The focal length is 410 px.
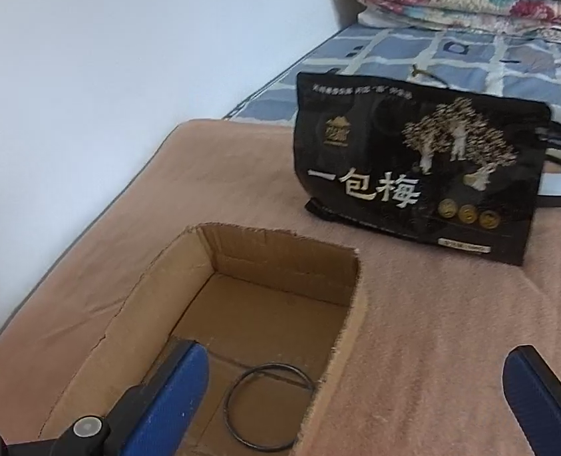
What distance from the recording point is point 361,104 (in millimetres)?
350

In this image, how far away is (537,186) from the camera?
0.909 feet

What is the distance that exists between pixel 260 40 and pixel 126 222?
488 millimetres

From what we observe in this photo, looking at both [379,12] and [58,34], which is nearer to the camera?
[58,34]

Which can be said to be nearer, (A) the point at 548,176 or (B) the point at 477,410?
(B) the point at 477,410

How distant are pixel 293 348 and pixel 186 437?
0.11m

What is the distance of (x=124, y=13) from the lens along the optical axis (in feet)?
1.64

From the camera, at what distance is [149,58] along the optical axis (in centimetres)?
56.5

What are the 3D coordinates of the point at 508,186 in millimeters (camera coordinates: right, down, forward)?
(184, -35, 294)

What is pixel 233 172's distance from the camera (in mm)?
539

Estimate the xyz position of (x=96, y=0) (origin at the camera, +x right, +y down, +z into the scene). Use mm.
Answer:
(-262, -300, 453)

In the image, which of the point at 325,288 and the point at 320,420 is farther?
the point at 325,288

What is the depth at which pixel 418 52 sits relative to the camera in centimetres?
80.3

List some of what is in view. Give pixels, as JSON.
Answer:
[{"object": "box", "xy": [349, 334]}]

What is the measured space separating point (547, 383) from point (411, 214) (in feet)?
0.95

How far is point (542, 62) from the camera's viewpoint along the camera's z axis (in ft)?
2.26

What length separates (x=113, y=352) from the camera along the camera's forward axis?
0.30m

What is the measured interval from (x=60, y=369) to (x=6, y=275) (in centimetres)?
16.9
